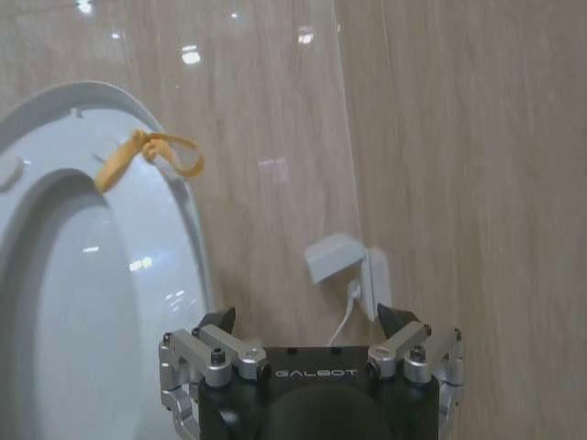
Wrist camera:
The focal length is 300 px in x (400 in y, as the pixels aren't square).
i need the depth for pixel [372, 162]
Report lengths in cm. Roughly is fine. 57 centimeters
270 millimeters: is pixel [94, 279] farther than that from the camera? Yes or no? yes
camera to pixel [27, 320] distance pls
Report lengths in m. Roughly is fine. 0.41 meters
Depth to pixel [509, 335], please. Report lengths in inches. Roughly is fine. 11 inches
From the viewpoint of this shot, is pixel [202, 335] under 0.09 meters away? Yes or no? no
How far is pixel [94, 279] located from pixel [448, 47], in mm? 507 millimeters
